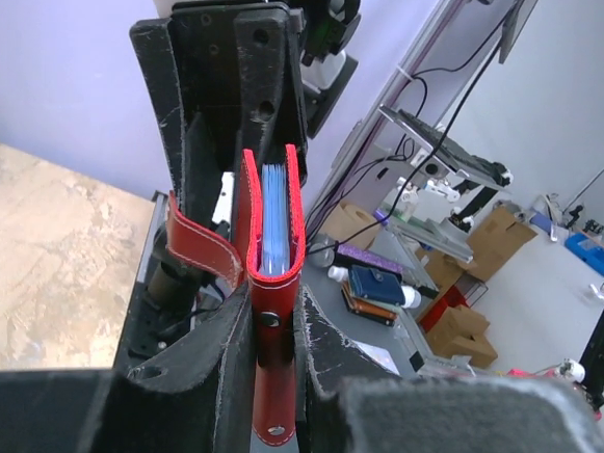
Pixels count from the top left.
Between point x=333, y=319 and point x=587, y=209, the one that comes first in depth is point x=333, y=319.
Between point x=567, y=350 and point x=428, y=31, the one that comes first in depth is point x=428, y=31.
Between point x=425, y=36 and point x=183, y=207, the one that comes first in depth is point x=183, y=207.
